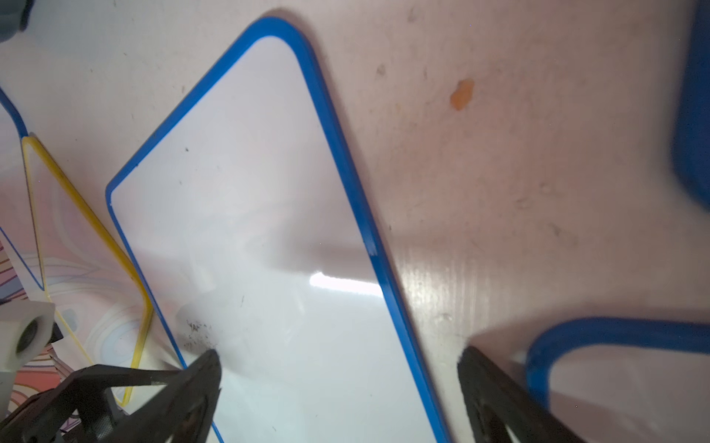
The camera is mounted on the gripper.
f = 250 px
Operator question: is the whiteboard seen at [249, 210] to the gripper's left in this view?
Yes.
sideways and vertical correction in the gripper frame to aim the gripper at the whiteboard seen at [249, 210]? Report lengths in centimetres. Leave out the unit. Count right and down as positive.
(-5.1, -3.3)
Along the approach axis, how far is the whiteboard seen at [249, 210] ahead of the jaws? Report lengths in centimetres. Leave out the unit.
5.8
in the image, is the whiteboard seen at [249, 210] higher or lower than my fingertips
Higher.
